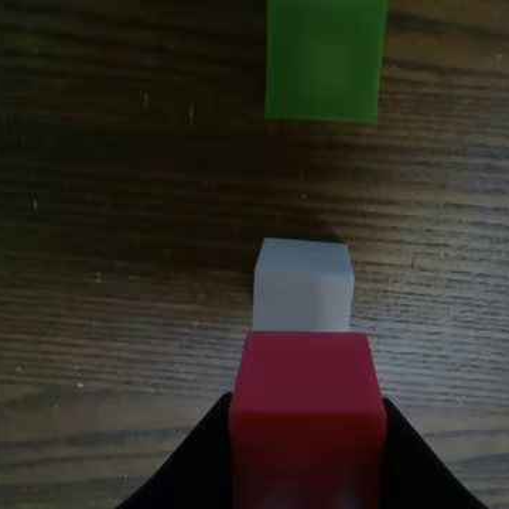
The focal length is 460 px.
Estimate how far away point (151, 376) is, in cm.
15.8
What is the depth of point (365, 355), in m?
0.090
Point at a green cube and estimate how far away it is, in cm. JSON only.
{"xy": [327, 57], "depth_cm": 10.2}
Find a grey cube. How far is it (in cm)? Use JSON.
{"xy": [303, 289], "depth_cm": 11.9}
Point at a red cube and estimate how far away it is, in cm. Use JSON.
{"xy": [308, 410], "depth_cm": 7.6}
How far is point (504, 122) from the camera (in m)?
0.130
